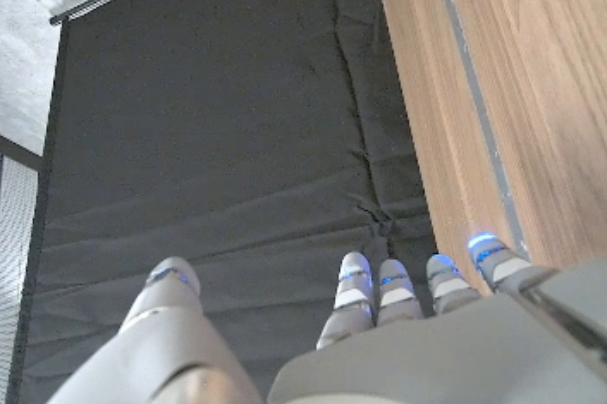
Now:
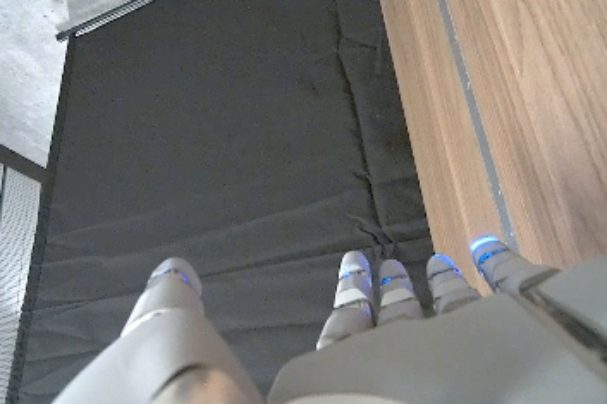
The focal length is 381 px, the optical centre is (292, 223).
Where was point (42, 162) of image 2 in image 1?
[37, 150]
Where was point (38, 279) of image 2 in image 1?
[38, 263]
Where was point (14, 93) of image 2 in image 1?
[8, 80]
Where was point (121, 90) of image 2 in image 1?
[116, 73]
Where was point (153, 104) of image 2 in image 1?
[149, 86]
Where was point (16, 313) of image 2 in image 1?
[16, 298]
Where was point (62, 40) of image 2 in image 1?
[55, 24]
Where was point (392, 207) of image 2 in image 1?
[391, 185]
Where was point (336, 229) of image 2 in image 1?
[334, 208]
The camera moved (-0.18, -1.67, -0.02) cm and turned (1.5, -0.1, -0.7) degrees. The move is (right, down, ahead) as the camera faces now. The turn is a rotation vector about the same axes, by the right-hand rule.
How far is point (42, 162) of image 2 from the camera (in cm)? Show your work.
Same point in image 1: (37, 150)
Lens distortion: small, but non-square pixels can throw off triangulation
Depth by eye ≈ 173.5 cm
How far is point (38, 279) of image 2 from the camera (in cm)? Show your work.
Same point in image 1: (38, 263)
Lens distortion: small
Without the rotation = (38, 263) rotated by (-1.5, 0.1, 0.7) degrees = (38, 270)
Disparity in y = 270 - 279 = -9 px, too small to triangulate
Depth by eye ≈ 84.4 cm
